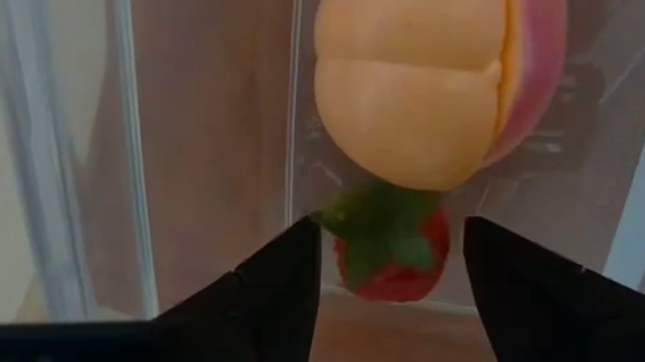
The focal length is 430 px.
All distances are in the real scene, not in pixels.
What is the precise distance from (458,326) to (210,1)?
131 millimetres

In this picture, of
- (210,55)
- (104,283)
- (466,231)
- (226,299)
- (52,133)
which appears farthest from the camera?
(104,283)

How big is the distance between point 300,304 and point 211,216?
0.075 meters

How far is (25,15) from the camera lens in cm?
13.4

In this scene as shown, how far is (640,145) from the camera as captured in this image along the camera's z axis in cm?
11.5

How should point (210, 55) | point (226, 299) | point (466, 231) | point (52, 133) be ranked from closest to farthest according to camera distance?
point (226, 299) → point (466, 231) → point (210, 55) → point (52, 133)

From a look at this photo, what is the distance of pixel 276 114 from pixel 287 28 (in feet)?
0.083

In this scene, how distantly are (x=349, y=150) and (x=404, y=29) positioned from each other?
0.086 ft

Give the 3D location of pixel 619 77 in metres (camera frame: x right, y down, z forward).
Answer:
(0.081, -0.028, 0.109)

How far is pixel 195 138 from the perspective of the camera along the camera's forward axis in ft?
0.454

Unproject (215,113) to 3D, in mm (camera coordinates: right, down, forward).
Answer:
(-32, -21, 134)

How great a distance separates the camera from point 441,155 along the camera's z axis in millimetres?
79

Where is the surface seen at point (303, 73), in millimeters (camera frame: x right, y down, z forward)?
(-5, -31, 124)

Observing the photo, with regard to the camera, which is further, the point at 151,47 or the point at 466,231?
the point at 151,47

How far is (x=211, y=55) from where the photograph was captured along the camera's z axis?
0.126 meters

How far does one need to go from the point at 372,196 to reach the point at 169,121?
70 millimetres

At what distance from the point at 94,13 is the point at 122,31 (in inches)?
0.39

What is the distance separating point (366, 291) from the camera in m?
0.110

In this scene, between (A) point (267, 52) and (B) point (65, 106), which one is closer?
(A) point (267, 52)

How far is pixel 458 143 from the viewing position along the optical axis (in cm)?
7.7

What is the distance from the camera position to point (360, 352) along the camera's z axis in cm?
15.6

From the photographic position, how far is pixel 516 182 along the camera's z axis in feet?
0.412
